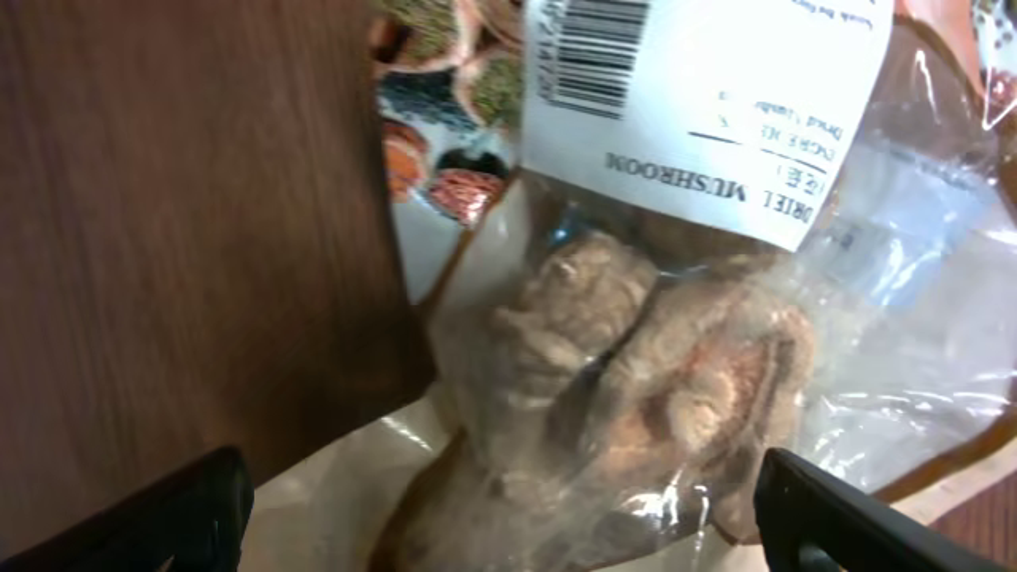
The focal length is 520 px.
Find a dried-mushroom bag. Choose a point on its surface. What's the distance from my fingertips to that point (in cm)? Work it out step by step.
Where the fingertips would meet: at (502, 473), depth ≈ 9.5 cm
Dried-mushroom bag: at (676, 332), depth ≈ 8.3 cm
Forward = object depth − fingertip depth = 8.3 − 9.5 = -1.2 cm
Right of the fingertips ≈ 2.8 cm
Down from the fingertips ≈ -2.7 cm
Straight-line distance = √(forward² + right² + down²) = √((-1.2)² + 2.8² + (-2.7)²) = 4.1 cm
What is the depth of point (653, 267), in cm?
8.5
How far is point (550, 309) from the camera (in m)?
0.083
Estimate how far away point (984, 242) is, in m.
0.104
